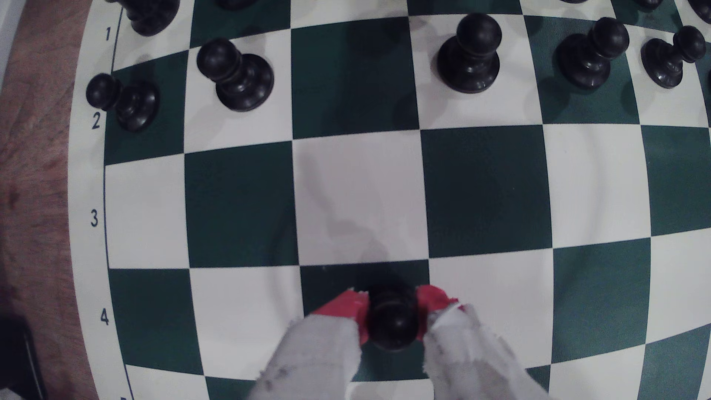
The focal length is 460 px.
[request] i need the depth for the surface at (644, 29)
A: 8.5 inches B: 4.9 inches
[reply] B
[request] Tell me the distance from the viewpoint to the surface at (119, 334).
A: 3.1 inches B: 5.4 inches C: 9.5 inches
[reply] B
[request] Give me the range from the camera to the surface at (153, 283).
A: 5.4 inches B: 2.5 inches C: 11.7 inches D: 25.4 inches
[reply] A
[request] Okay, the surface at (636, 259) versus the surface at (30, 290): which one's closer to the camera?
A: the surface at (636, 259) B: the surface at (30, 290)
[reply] A
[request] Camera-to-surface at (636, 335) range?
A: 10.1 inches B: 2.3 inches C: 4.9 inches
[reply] C
